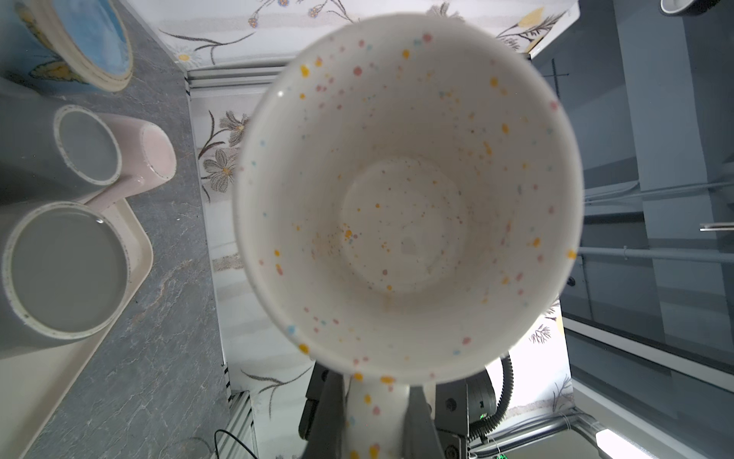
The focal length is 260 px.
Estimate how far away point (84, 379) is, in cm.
25.9
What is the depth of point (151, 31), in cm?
47.4
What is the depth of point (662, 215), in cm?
163.8
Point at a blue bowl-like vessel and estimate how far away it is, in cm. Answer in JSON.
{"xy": [94, 35], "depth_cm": 18.8}
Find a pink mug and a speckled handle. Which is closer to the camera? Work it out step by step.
Pink mug: pixel (155, 159), depth ≈ 25.6 cm
Speckled handle: pixel (377, 405), depth ≈ 6.8 cm
Comparison: 6.8 < 25.6
Answer: speckled handle
